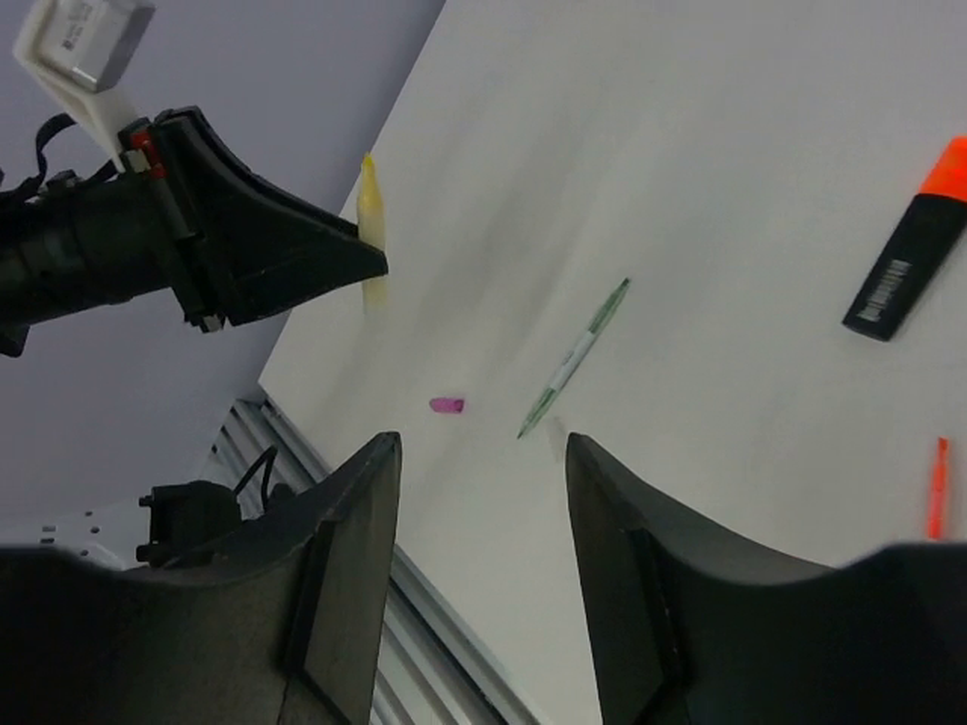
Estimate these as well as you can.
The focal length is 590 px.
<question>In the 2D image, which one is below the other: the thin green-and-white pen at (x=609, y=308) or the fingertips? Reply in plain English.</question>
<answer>The fingertips appear below the thin green-and-white pen at (x=609, y=308) in the 2D image.</answer>
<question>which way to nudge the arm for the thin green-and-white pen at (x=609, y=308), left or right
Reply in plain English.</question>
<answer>From what I can see, right.</answer>
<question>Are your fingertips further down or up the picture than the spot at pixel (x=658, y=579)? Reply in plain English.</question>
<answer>The fingertips are further up in the picture.</answer>
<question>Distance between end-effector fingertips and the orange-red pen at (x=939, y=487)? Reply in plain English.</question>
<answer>23.2 centimetres, roughly.</answer>
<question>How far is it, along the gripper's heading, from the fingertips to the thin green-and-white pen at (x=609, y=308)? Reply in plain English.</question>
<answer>About 21.9 centimetres, forward only.</answer>
